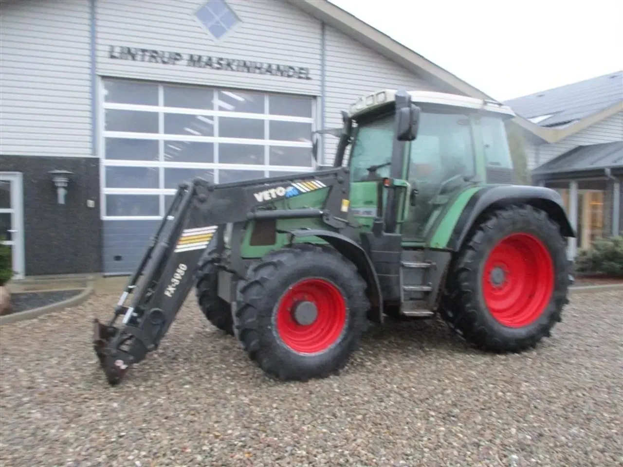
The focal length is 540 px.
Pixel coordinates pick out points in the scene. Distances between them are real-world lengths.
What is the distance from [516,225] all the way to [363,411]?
7.85 feet

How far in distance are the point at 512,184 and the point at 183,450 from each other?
3.97 m

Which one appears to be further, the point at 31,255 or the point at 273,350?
the point at 31,255

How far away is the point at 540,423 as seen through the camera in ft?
11.3

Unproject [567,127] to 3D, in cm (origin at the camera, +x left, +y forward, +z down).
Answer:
(-604, 1267, -251)

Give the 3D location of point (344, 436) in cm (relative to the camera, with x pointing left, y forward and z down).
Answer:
(-20, 319, 121)

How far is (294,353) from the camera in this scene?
13.1ft

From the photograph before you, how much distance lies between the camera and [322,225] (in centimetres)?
455

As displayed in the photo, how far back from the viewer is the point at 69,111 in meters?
9.28

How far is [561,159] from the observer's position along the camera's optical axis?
13641 mm

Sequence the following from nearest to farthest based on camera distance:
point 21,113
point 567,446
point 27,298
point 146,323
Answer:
point 567,446 < point 146,323 < point 27,298 < point 21,113

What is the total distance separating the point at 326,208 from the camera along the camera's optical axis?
4562 millimetres

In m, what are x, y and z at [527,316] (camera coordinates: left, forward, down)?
(-2.08, 5.17, 0.80)

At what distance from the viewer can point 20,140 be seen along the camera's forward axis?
906 cm

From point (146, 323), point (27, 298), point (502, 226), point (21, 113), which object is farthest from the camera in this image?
point (21, 113)

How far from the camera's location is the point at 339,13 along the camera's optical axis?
10453mm

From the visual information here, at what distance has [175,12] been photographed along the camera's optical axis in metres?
9.84

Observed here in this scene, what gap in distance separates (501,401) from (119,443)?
2530 mm

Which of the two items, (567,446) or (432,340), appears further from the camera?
(432,340)

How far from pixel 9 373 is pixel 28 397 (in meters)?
0.67

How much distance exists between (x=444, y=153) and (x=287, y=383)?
261cm

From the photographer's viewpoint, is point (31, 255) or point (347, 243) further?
point (31, 255)

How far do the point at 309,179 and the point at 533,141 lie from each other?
10260 millimetres
